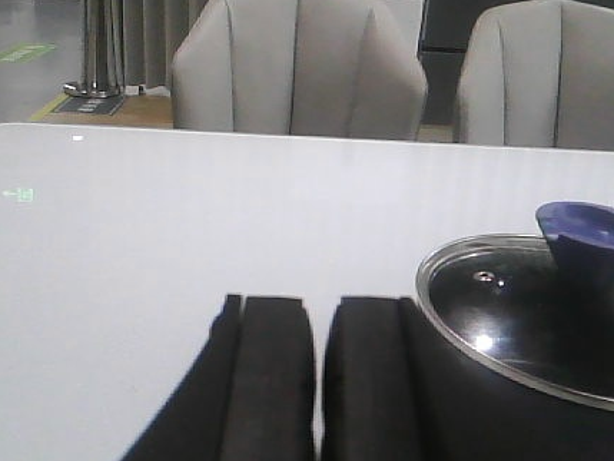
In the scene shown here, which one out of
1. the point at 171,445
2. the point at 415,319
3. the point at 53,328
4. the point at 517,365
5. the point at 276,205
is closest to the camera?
the point at 171,445

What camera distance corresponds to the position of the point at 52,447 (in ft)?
1.261

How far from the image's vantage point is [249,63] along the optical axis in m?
1.358

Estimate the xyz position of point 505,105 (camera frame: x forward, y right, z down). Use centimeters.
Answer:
(136.5, 39.2, -24.7)

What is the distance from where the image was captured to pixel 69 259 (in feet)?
1.885

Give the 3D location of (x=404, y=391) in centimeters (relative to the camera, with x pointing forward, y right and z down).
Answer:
(9.6, 1.3, 2.2)

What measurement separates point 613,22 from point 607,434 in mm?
1270

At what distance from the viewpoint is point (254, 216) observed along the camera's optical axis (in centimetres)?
67.9

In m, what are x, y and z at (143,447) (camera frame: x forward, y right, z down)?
(0.085, -0.019, 0.025)

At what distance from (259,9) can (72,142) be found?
2.078 ft

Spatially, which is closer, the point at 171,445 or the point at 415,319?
the point at 171,445

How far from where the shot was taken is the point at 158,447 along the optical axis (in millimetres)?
85

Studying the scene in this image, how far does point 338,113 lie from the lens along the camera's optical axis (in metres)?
1.384

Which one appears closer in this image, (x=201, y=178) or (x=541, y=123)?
(x=201, y=178)

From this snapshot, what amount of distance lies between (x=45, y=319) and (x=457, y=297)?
0.936 ft

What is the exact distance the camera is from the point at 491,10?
1380mm

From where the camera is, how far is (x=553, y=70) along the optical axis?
4.564ft

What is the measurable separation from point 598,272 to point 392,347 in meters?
0.265

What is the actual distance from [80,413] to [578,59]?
1.262 meters

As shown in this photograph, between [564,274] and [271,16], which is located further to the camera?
[271,16]

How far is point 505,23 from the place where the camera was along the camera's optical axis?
4.438 ft

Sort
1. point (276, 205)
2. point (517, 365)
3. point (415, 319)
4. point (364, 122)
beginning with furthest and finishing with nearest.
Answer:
point (364, 122) > point (276, 205) > point (517, 365) > point (415, 319)

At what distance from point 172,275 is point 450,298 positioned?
0.857ft
